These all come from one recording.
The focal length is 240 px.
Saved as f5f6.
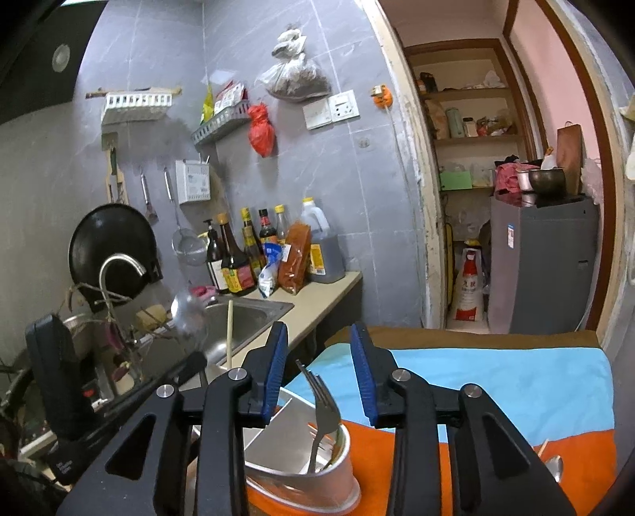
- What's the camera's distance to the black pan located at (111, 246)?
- 51.7 cm.
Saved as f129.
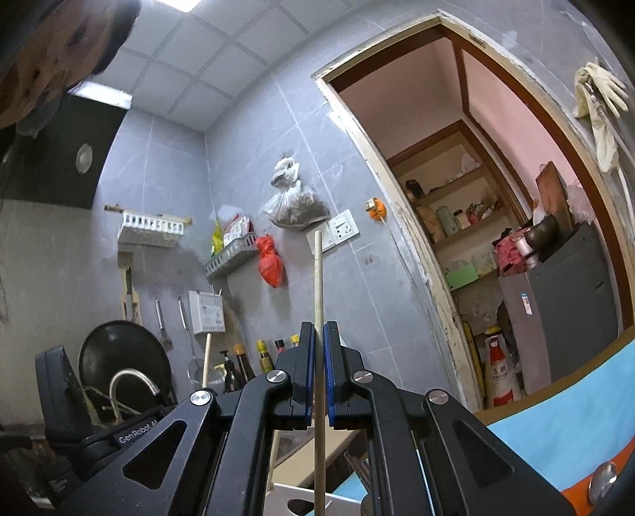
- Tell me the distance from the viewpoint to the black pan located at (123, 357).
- 49.3 cm.
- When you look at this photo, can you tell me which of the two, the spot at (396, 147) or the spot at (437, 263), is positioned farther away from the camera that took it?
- The spot at (396, 147).
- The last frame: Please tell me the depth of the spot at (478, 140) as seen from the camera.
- 148.3 cm.
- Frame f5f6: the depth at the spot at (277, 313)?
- 59.6 cm.
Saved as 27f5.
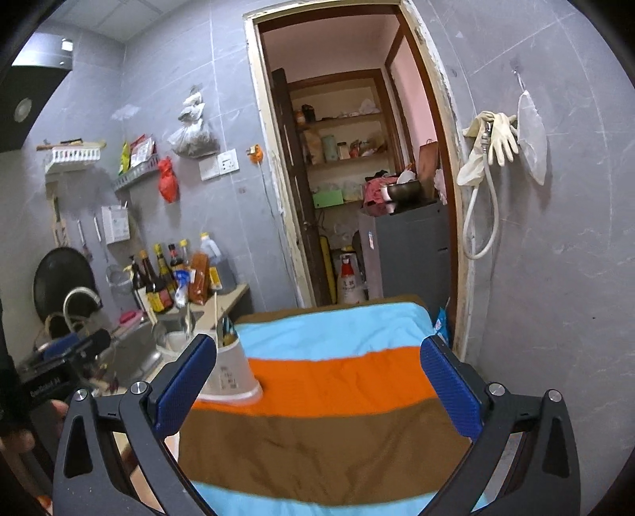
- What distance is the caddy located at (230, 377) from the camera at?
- 36.5 cm.
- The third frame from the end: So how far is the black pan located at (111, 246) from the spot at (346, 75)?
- 84.1 cm.
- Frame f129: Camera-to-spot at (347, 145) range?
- 76.5 cm.
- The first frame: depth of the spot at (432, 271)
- 65.4 cm.
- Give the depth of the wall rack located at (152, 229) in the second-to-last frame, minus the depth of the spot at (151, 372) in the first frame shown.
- 31.0 cm.
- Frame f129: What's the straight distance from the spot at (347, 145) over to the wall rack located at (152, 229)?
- 73.1 cm.
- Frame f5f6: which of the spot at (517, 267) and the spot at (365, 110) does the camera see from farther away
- The spot at (517, 267).
